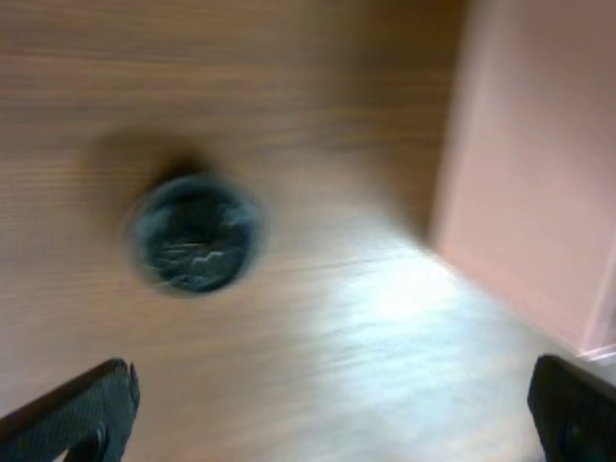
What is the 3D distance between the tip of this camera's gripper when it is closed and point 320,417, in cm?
18.3

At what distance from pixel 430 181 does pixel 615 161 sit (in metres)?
0.100

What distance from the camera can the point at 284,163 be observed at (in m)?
0.195

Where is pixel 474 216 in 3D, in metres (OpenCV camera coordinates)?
(0.082, -0.007, 0.201)

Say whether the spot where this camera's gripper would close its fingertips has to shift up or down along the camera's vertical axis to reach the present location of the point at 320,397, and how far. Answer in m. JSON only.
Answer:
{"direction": "down", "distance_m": 0.067}

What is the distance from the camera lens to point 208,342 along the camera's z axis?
0.213m

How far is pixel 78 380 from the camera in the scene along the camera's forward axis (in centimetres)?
8.4

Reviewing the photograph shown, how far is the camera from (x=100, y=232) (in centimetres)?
17.8

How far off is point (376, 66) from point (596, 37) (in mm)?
89

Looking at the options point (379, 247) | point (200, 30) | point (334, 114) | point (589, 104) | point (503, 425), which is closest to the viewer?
point (589, 104)

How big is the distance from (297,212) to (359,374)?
0.118 metres

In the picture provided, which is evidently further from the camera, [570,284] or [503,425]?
[503,425]

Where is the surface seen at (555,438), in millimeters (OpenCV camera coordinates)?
(51, 43, 82)

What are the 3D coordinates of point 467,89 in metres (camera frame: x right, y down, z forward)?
(0.084, -0.075, 0.214)

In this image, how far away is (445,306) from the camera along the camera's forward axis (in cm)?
26.6

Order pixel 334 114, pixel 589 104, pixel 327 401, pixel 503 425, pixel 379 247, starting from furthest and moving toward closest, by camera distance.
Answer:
pixel 503 425 > pixel 327 401 > pixel 379 247 > pixel 334 114 > pixel 589 104

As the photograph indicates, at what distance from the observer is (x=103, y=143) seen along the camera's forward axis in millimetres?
167

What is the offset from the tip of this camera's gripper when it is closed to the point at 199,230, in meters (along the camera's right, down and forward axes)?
(-0.048, -0.034, 0.071)

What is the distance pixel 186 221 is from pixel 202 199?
0.034 feet

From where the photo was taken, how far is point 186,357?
0.692 feet

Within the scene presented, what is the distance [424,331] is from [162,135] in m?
0.194

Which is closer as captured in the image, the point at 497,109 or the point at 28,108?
the point at 28,108

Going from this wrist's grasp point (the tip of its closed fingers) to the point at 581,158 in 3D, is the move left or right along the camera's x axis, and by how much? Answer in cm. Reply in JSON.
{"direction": "right", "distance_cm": 9.5}

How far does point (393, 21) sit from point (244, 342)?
0.570 feet

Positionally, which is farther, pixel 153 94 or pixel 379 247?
pixel 379 247

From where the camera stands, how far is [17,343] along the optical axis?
18.1 centimetres

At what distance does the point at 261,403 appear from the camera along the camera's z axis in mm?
238
